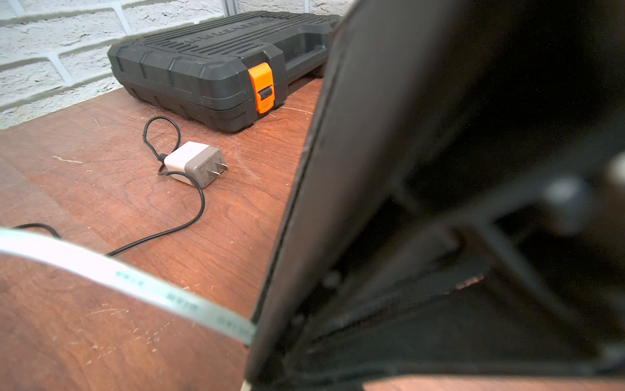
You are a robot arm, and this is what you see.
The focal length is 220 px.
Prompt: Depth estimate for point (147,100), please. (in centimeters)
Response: 30.9

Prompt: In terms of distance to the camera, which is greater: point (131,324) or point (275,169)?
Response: point (275,169)

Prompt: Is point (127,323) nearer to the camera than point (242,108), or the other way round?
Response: point (127,323)

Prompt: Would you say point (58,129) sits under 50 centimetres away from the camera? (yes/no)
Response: Yes

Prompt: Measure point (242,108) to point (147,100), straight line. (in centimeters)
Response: 16.5

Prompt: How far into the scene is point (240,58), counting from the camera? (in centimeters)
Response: 24.3

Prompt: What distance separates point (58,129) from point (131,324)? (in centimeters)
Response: 30.1

